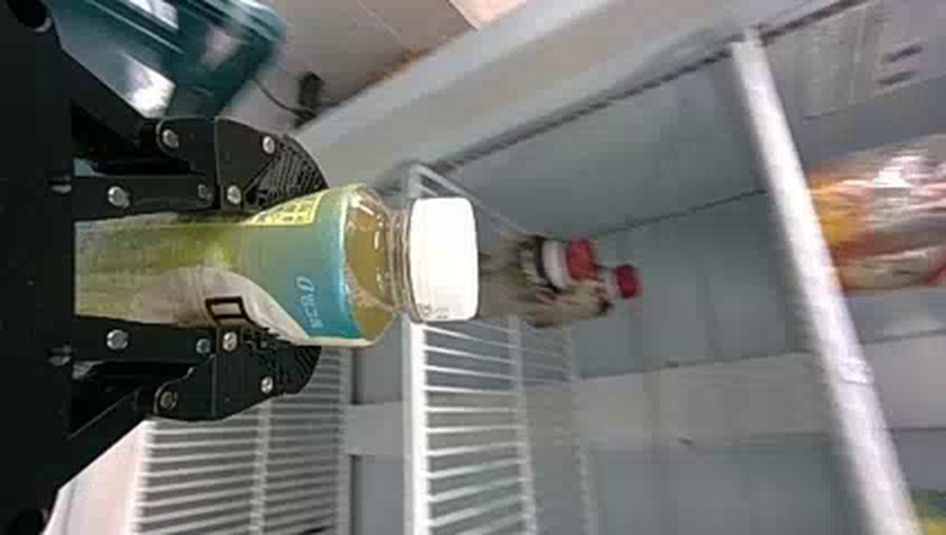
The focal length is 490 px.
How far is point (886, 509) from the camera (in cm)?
22.1
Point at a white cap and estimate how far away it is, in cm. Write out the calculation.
Pixel: (445, 259)
Edges: (443, 197), (443, 319)
Size in pixels = 319 - 197 = 122 px
Actual size ≈ 3.7 cm
Distance = focal length * actual size / size in pixels = 490 * 3.7 / 122 = 14.9 cm
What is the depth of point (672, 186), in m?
0.55
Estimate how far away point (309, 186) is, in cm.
17.5
